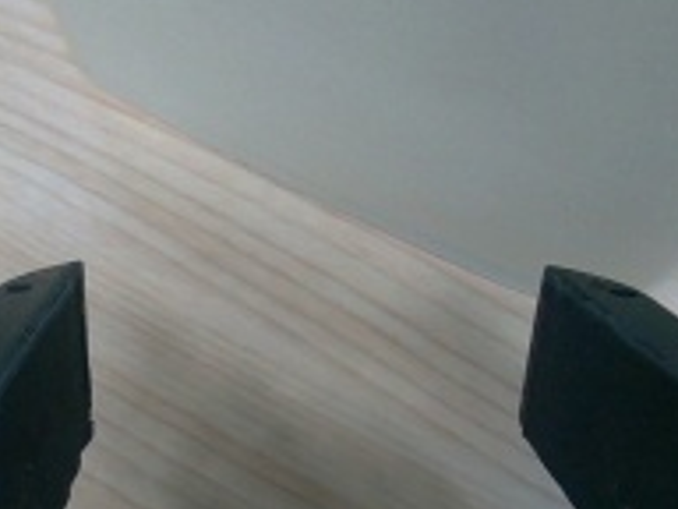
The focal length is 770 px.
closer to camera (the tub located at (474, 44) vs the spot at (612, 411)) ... the spot at (612, 411)
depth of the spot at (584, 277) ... 10.1 cm
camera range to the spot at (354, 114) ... 12.7 cm
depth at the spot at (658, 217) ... 11.7 cm
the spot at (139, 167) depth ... 15.5 cm
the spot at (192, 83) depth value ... 14.3 cm
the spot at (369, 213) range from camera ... 14.8 cm
